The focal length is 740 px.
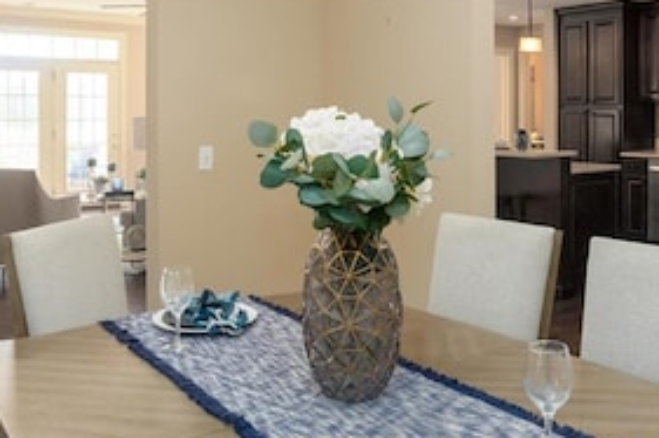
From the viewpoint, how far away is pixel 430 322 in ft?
6.51

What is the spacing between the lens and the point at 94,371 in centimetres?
168

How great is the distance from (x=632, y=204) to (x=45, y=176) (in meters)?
6.89

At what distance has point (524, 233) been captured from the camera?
78.8 inches

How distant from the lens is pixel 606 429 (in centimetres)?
129

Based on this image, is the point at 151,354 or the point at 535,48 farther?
the point at 535,48

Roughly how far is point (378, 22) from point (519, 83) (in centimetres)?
662

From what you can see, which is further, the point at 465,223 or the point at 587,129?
the point at 587,129

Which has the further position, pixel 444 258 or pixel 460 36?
pixel 460 36

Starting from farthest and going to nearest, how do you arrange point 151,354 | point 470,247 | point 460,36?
point 460,36, point 470,247, point 151,354

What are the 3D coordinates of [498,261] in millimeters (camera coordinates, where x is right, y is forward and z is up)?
(470, 2043, -110)

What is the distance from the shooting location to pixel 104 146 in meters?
10.0

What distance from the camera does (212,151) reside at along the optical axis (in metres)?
3.62

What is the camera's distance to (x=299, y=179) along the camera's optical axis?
139cm

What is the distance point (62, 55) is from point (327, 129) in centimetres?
909

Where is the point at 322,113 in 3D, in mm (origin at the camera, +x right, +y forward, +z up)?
(-10, 1395, 203)

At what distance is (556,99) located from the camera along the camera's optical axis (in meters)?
7.71

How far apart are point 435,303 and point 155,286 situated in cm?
174

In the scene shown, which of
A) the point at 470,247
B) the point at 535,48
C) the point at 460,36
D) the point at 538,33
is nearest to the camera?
the point at 470,247

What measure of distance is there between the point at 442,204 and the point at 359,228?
1.84m

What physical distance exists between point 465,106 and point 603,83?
4.83 m

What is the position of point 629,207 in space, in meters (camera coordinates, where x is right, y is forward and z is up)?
(2.75, 6.62, 0.12)

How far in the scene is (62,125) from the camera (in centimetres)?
963
